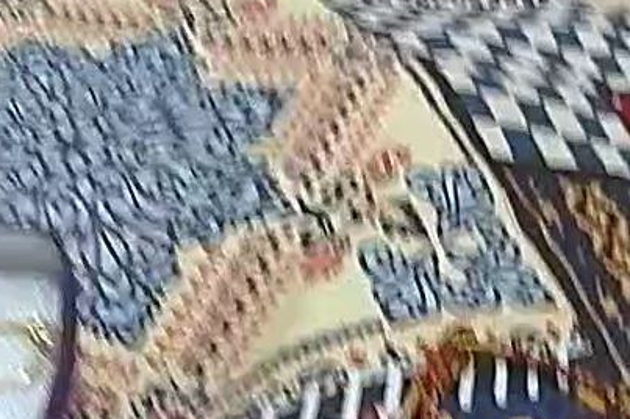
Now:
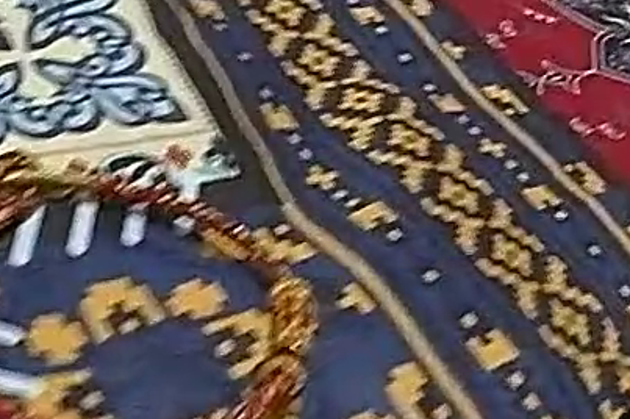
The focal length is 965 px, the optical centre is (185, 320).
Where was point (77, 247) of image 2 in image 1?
[500, 397]
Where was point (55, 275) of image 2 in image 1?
[489, 416]
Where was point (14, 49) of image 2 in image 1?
[430, 238]
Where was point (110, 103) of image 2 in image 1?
[504, 289]
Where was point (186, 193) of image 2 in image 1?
[562, 361]
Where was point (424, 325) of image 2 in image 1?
out of view
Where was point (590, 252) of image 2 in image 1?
out of view
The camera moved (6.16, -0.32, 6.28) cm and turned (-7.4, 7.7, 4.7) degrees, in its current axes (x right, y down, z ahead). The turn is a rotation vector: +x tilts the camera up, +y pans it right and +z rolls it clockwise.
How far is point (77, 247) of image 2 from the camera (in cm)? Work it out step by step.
Same point in image 1: (500, 397)
Lens distortion: too large to triangulate
Depth by eye: about 16.1 cm
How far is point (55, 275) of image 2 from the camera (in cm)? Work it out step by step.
Same point in image 1: (489, 416)
Lens distortion: too large to triangulate
Depth by eye: about 15.6 cm
